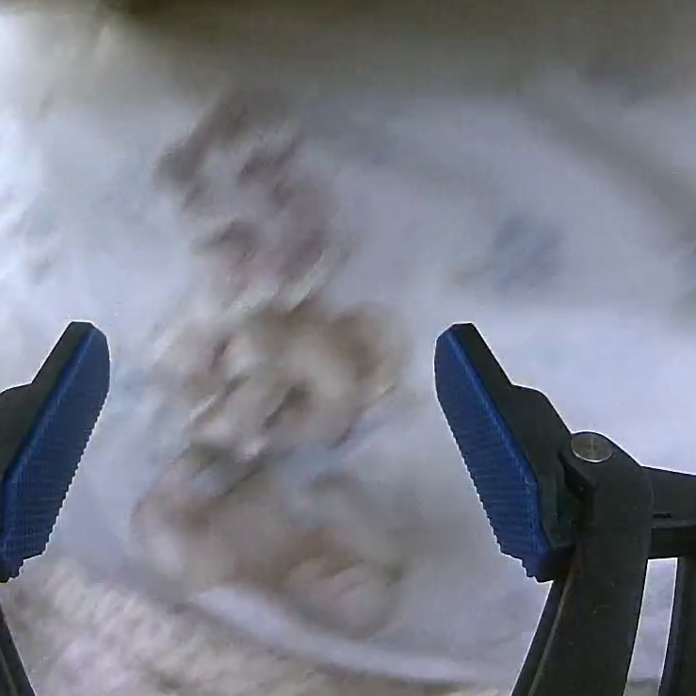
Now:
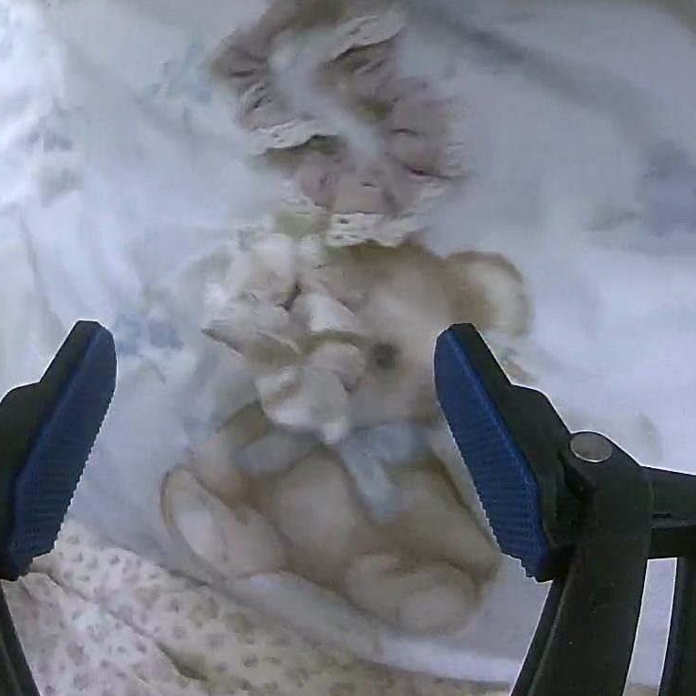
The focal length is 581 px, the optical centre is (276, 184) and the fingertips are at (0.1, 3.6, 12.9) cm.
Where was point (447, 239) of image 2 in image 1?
[336, 300]
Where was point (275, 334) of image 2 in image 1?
[204, 375]
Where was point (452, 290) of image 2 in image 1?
[346, 339]
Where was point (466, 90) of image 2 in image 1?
[347, 181]
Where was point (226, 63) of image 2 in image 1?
[169, 168]
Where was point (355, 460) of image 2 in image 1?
[281, 479]
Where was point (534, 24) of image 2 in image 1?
[402, 124]
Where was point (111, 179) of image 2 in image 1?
[82, 263]
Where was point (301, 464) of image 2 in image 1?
[240, 486]
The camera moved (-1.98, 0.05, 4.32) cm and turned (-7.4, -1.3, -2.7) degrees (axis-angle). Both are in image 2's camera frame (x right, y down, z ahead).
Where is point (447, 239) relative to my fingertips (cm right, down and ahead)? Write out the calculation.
Match in image 1: (336, 300)
Lens distortion: small
Corrected for the turn = (336, 300) rotated by (7.4, 1.3, 2.7) degrees = (345, 227)
Shift in x = 345 − 447 = -102 px
Pixels from centre = 345 − 276 = 69 px
Depth = (focal length × move right − pixels from centre × move ahead) ÷ shift = (581 × (-1.98) − 69 × 4.32) ÷ (-102) = (-1150.38 − 298.08) ÷ (-102) = -1448.46 ÷ (-102) = 14.2 cm
Right of the camera = (x − centre x) × depth ÷ focal length = (447 − 276) × 14.2 ÷ 581 = 4.2 cm
Down from the camera = (y − centre y) × depth ÷ focal length = (239 − 184) × 14.2 ÷ 581 = 1.3 cm
From the fingertips = (right, down, depth) − fingertips = (4.2, 1.3, 14.2) − (0.1, 3.6, 12.9) = (4.1, -2.3, 1.3) cm
Between the fingers? no
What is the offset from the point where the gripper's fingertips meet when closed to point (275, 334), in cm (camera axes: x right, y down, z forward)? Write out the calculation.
Match in image 1: (204, 375)
Lens distortion: too large to triangulate
Depth ≈ 13.3 cm
Right of the camera = (x − centre x) × depth ÷ focal length = (275 − 276) × 13.3 ÷ 581 = 0.0 cm
Down from the camera = (y − centre y) × depth ÷ focal length = (334 − 184) × 13.3 ÷ 581 = 3.4 cm
From the fingertips = (right, down, depth) − fingertips = (0.0, 3.4, 13.3) − (0.1, 3.6, 12.9) = (-0.1, -0.2, 0.4) cm
Between the fingers? yes
